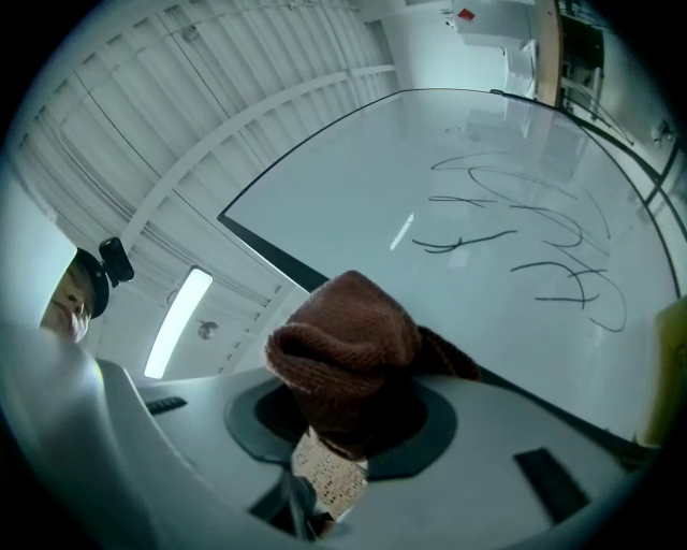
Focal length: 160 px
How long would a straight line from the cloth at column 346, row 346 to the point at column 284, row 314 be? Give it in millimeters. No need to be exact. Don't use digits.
two thousand four hundred seventy-five millimetres
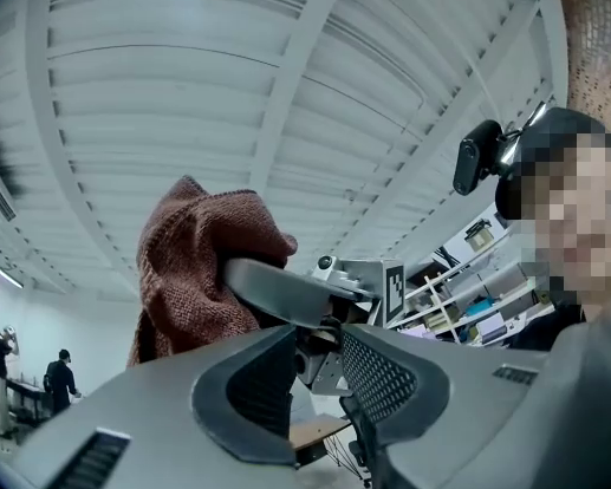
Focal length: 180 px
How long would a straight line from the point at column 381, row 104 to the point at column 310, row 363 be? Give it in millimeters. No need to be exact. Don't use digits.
one thousand five hundred sixty-five millimetres
